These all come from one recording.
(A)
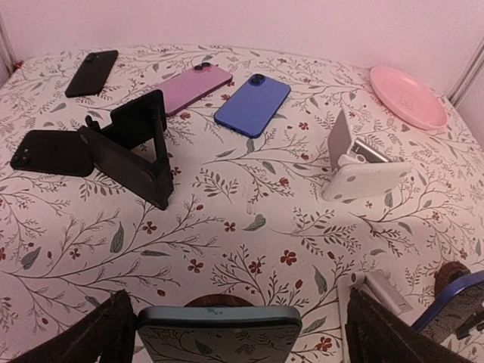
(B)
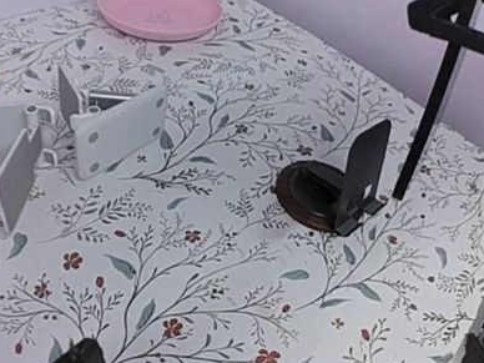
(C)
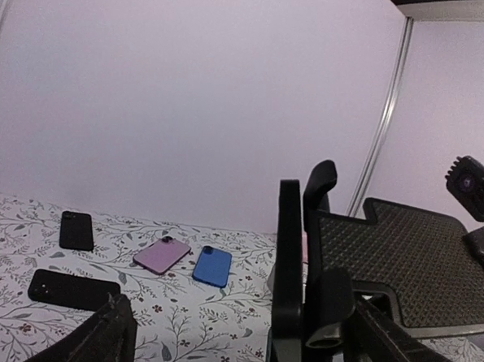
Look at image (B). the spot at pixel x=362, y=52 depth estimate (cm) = 70.4
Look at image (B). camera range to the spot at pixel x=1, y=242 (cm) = 31.3
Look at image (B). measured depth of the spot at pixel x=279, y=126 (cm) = 50.0
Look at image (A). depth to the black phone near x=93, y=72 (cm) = 39.3
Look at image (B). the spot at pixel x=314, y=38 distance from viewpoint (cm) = 70.2
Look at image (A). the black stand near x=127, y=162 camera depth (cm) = 22.0
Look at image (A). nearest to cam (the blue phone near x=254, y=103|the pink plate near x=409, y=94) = blue phone
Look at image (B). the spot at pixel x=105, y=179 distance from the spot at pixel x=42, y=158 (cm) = 6.7
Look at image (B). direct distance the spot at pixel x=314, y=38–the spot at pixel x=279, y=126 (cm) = 28.5
